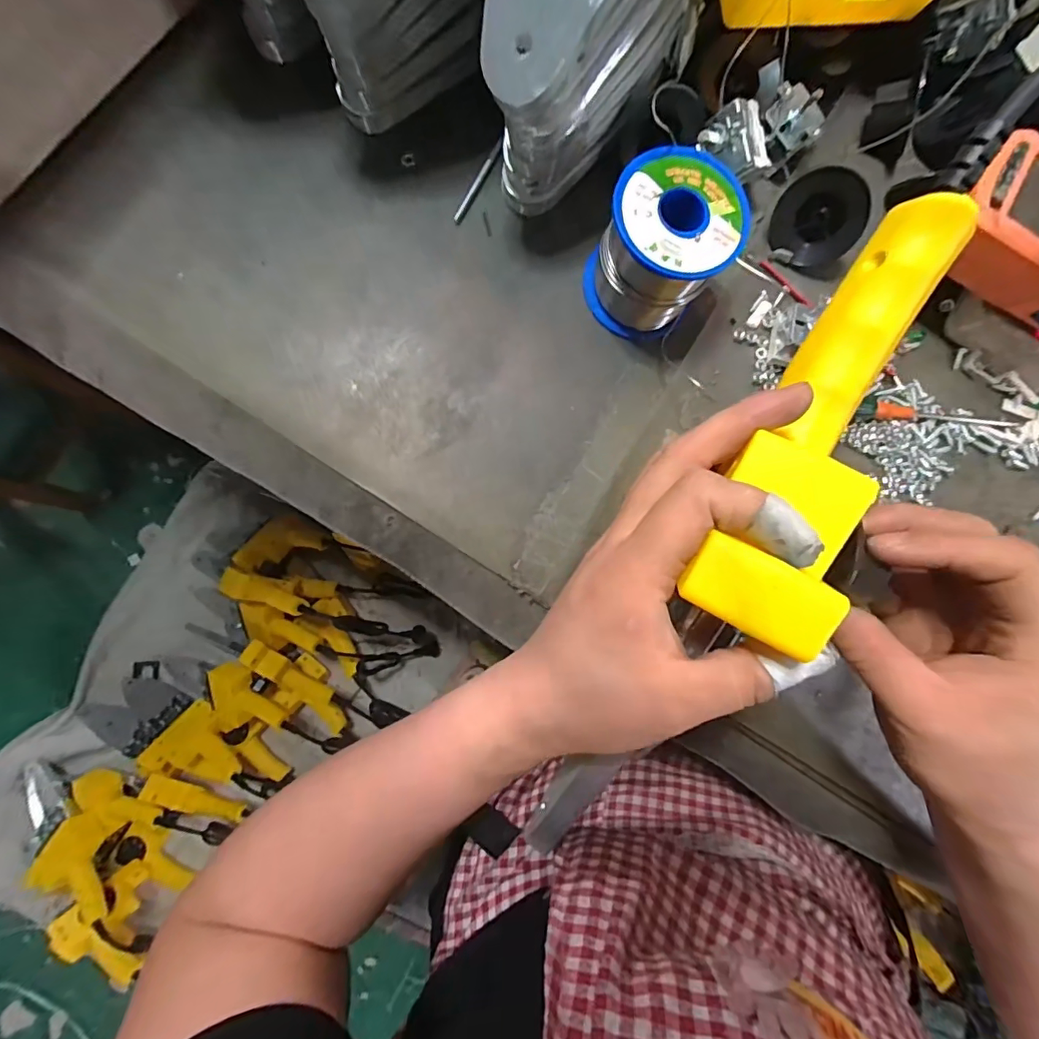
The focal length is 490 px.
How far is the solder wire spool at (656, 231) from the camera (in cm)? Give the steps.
Edges: (590, 312), (731, 170)
Real size: about 10.5 cm
Size in the image = sqrt((731 - 590)^2 + (312 - 170)^2) = 200 px
Depth = focal length * real size / size in the image = 490 * 10.5 / 200 = 25.7 cm
